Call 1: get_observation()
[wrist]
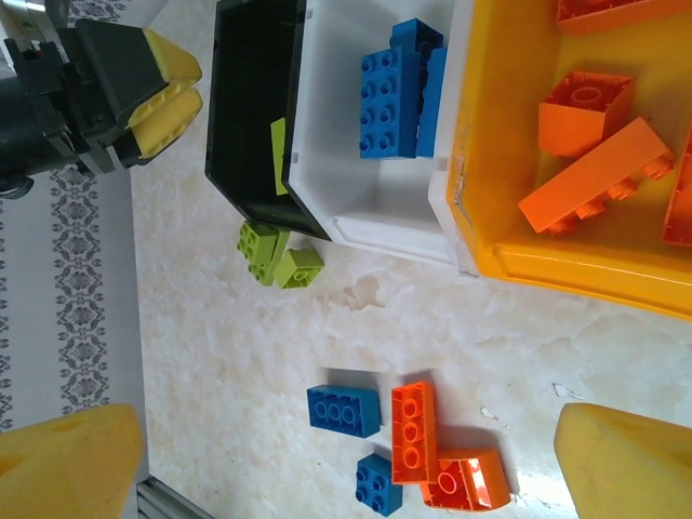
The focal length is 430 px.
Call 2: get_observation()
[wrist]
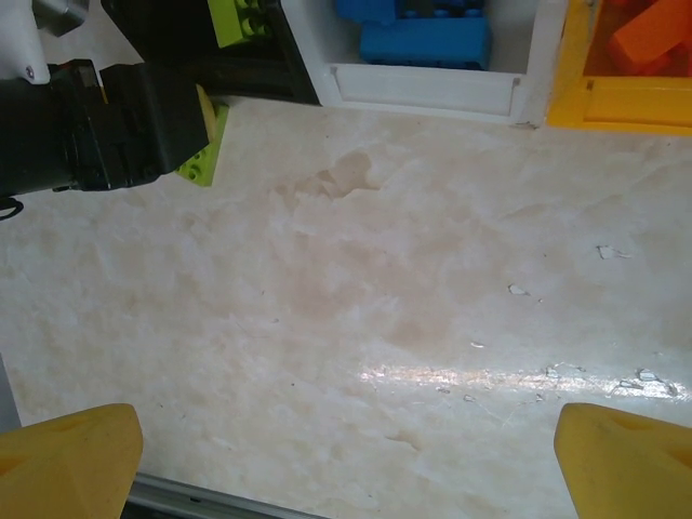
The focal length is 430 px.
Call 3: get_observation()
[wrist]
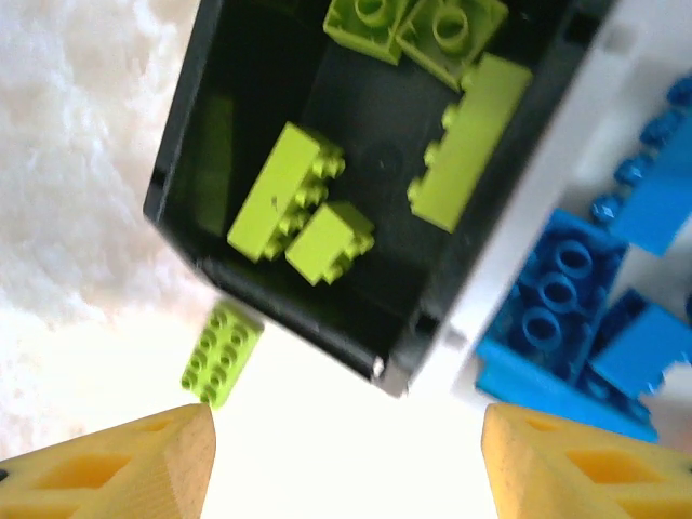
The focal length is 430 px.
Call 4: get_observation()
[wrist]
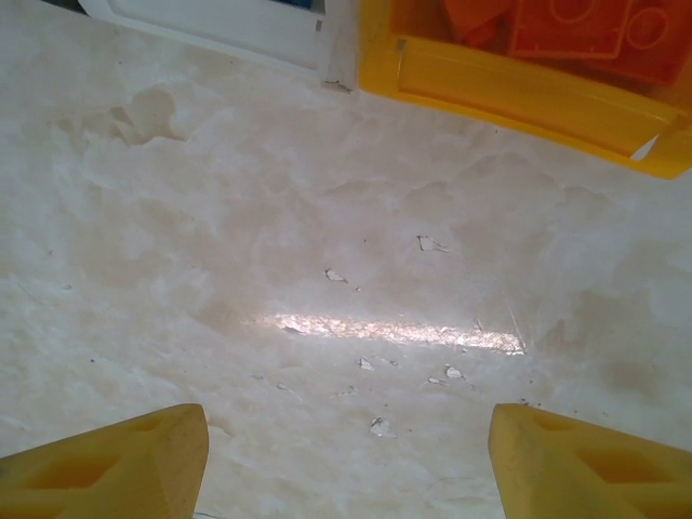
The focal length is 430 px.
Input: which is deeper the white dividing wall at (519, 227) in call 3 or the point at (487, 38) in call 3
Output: The point at (487, 38) in call 3, by depth.
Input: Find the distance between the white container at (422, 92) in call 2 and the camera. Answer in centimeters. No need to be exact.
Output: Estimated at 21 cm.
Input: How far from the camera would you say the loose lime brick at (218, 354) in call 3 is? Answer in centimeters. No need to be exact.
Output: I'd say 25 cm.
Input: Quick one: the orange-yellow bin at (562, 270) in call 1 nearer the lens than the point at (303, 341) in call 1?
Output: yes
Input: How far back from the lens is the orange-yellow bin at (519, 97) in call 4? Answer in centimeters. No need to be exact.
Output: Estimated at 14 cm.
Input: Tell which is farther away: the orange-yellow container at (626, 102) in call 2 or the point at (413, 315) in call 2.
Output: The point at (413, 315) in call 2 is more distant.
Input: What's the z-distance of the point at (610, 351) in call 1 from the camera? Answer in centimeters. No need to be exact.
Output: I'd say 22 cm.
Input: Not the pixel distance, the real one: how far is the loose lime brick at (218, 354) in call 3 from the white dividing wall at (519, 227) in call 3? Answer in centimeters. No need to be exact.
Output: roughly 19 cm
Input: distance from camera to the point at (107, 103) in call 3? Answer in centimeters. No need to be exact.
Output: Maybe 27 cm.
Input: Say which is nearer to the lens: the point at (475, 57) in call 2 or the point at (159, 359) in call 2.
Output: The point at (475, 57) in call 2 is closest.
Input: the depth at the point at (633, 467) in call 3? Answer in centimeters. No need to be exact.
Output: Its depth is about 7 cm.
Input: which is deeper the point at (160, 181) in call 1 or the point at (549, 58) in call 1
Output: I'd go with the point at (160, 181) in call 1.
